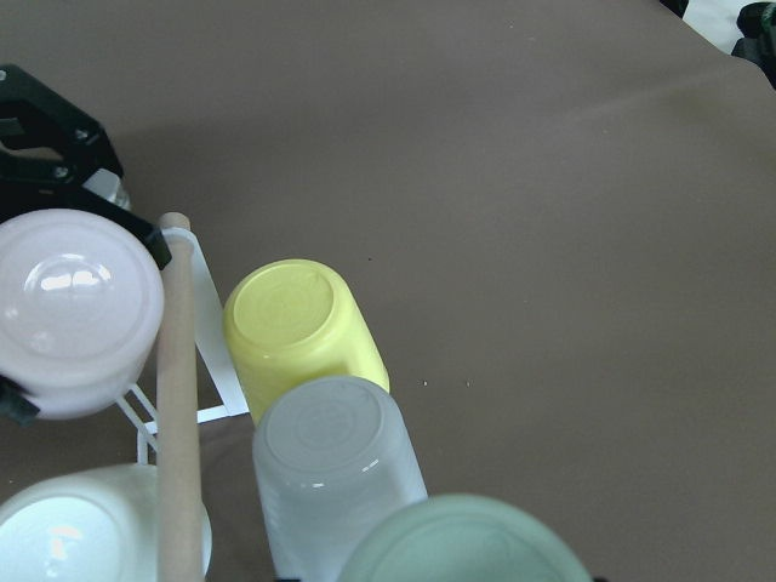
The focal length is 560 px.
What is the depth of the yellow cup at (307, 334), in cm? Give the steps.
Physical size ≈ 5.8 cm
Opposite edges: (233, 360), (362, 316)
Size in the image = √((362 - 233)² + (360 - 316)²) = 136 px
Depth = focal length × physical size / size in the image = 560 × 5.8 / 136 = 23.9 cm
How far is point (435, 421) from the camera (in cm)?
37.8
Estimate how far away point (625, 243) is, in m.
0.475
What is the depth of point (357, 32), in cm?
69.4
